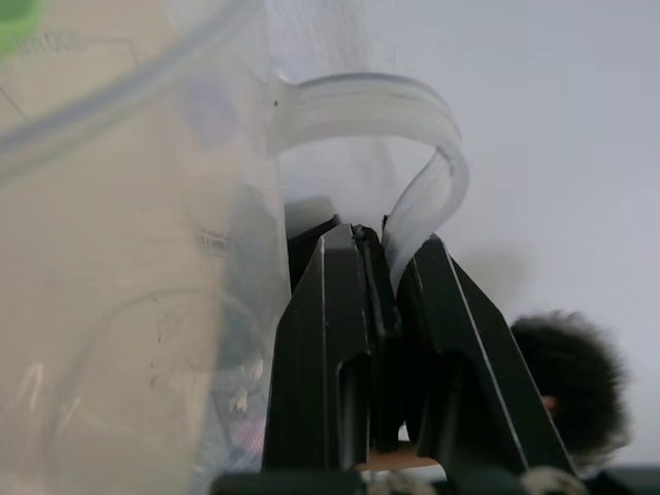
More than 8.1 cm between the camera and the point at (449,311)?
No.

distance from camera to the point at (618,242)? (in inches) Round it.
32

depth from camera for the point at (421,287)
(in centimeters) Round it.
6

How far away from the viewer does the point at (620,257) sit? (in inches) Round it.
33

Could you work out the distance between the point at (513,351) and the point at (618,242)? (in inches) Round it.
37

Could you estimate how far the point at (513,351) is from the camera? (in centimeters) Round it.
6

